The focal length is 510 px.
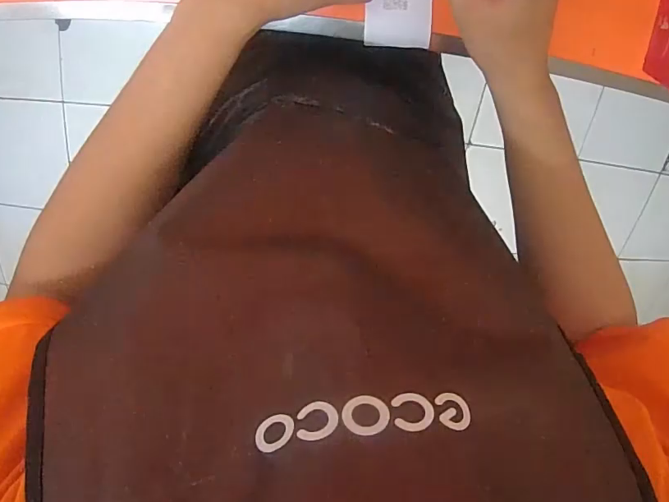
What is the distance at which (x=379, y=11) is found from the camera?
38.6 cm

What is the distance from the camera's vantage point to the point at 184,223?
0.250 m

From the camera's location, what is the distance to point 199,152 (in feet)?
0.933

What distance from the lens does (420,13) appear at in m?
0.386

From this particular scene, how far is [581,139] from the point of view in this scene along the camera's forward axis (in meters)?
1.537

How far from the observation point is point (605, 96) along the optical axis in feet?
4.800

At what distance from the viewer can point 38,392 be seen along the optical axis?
185 mm
